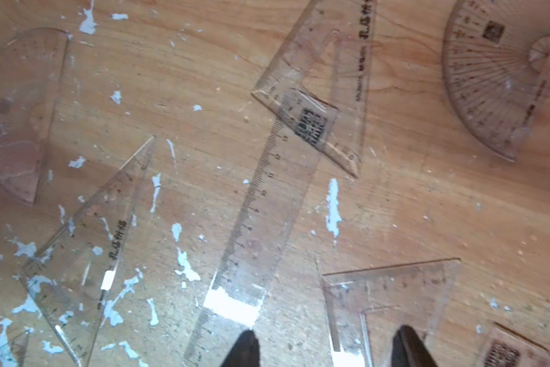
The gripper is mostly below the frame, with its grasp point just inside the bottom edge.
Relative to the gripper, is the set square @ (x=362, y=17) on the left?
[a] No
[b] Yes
a
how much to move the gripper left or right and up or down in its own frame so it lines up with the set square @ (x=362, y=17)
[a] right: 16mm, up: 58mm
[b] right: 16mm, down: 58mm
a
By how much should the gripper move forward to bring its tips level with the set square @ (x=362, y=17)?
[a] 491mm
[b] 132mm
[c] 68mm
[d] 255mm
b
